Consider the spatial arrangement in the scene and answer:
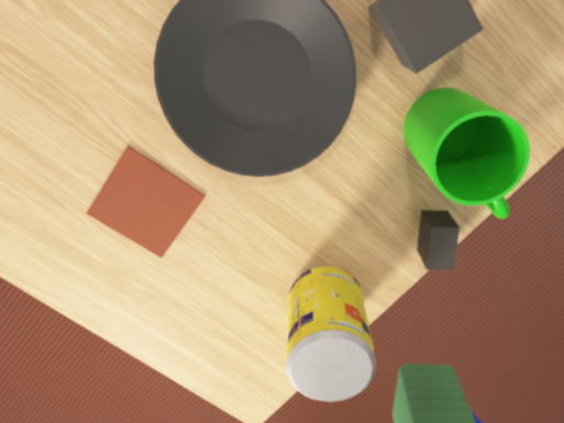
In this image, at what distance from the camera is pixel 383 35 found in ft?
1.28

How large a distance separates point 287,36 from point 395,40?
0.296 feet

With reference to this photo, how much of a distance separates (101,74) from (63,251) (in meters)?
0.18

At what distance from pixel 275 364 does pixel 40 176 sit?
301 mm

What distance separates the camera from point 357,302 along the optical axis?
433 mm

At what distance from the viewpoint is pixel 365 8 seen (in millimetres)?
383

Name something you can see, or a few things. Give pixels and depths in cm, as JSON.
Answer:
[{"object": "block", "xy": [427, 15], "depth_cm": 33.3}, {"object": "can", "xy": [329, 335], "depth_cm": 37.7}, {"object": "mug", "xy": [470, 149], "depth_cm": 41.7}, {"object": "plate", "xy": [254, 73], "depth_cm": 40.2}, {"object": "tile", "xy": [145, 202], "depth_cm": 45.4}]

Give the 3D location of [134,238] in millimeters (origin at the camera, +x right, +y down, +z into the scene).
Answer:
(-140, 26, 470)

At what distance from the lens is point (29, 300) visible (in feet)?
4.82

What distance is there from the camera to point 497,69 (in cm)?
39.7

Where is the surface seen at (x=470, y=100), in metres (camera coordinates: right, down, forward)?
(0.139, -0.082, 0.349)

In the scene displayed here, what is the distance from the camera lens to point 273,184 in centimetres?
44.5

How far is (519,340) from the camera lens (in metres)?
1.47

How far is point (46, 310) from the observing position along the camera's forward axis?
4.857 feet

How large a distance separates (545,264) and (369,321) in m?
1.09
